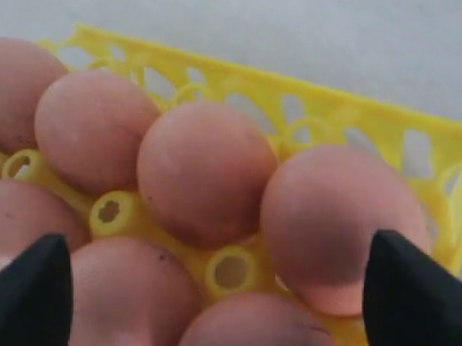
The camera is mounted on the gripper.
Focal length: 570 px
Quick one: is the yellow tray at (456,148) leftward of the tool tip? -> no
What's the depth of the yellow tray in this frame? -> 0.183 metres
